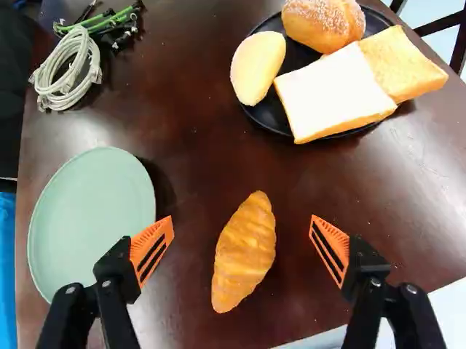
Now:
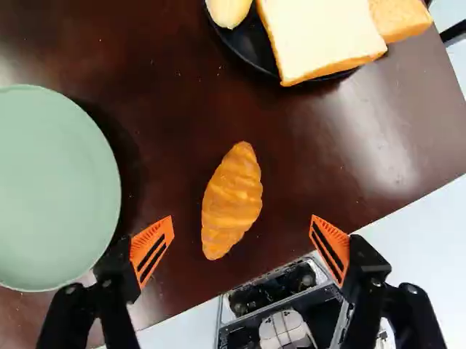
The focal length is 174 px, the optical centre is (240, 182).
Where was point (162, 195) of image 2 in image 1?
[186, 237]
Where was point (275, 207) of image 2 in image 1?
[293, 262]
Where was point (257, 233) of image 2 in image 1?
[272, 290]
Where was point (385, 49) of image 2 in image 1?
[394, 106]
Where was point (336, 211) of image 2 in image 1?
hidden
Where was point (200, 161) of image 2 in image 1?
[222, 208]
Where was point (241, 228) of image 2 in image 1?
[251, 279]
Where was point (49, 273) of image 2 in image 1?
hidden
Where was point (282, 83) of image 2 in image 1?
[295, 141]
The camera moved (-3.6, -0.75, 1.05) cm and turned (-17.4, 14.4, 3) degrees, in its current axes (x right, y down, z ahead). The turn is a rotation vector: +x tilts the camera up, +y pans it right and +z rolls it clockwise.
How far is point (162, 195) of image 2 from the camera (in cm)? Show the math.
In image 1: (186, 237)
Lens distortion: small
With the camera's turn undone = (186, 237) rotated by (17.4, -14.4, -3) degrees = (139, 189)
Shift in x = 139 - 162 = -23 px
Pixels from centre = 139 - 240 = -101 px
Depth = (focal length * move right - pixels from centre * move ahead) / shift = (174 * (-3.6) - (-101) * 1.05) / (-23) = (-626.4 - (-106.05)) / (-23) = -520.35 / (-23) = 22.6 cm
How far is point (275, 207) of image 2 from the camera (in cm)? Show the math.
In image 1: (293, 262)
Lens distortion: small
With the camera's turn undone = (293, 262) rotated by (17.4, -14.4, -3) degrees = (247, 201)
Shift in x = 247 - 275 = -28 px
Pixels from centre = 247 - 240 = 7 px
Depth = (focal length * move right - pixels from centre * move ahead) / shift = (174 * (-3.6) - 7 * 1.05) / (-28) = (-626.4 - 7.35) / (-28) = -633.75 / (-28) = 22.6 cm
